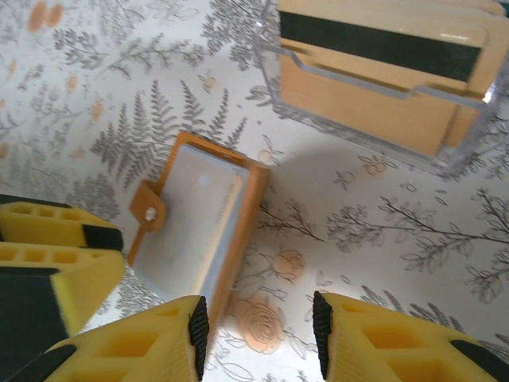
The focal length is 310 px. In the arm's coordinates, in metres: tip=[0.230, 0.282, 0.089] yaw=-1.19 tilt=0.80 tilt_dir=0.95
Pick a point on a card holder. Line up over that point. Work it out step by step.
Card holder: pixel (199, 223)
Going straight down, the gripper lands at: (331, 286)
Gap right in the picture ≈ -0.076 m
Gap up in the picture ≈ 0.036 m
Picture right, in the arm's axes = (cos(yaw), sin(yaw)) = (cos(-1.19), sin(-1.19)) = (0.372, -0.928)
Picture up, in the arm's axes = (-sin(yaw), cos(yaw)) = (0.928, 0.372)
Move = gap right × picture right + gap up × picture up = -0.076 × (0.372, -0.928) + 0.036 × (0.928, 0.372) = (0.005, 0.084) m
New position = tip + move = (0.230, 0.282) + (0.005, 0.084) = (0.235, 0.366) m
Distance to move = √(0.005² + 0.084²) = 0.084 m
Lined up to begin with (within 0.02 m)? 0.084 ≥ 0.02, so no
